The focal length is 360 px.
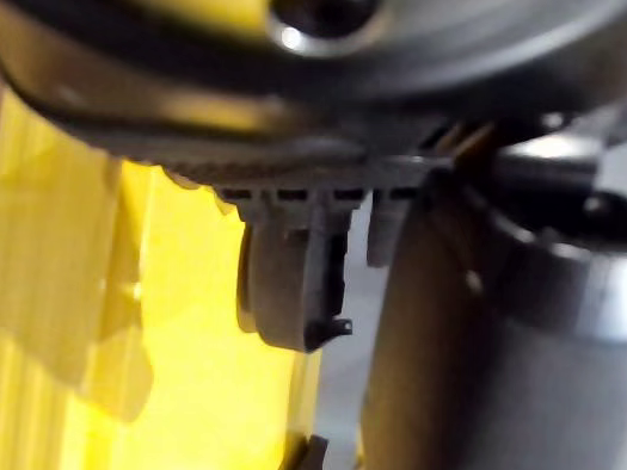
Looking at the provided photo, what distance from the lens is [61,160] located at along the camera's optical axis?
0.360 ft

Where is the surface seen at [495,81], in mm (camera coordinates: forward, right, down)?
(46, 23, -19)

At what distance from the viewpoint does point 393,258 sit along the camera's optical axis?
7.0cm

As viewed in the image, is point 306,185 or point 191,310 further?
point 191,310

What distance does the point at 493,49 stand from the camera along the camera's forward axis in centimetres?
4.3

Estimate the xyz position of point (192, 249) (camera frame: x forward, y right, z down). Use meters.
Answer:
(0.157, -0.053, 0.007)

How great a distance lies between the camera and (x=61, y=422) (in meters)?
0.12

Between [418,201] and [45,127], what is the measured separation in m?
0.11

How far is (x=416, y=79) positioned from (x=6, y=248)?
131mm

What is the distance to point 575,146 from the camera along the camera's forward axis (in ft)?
0.17

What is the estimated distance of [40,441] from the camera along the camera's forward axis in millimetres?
116

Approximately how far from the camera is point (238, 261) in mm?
208

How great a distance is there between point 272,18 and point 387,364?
0.06 metres

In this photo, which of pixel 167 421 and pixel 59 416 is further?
pixel 167 421

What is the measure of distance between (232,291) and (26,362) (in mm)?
100

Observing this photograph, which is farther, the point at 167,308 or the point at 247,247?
the point at 247,247

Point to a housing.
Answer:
[293,291]

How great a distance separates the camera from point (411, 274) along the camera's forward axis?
62 mm
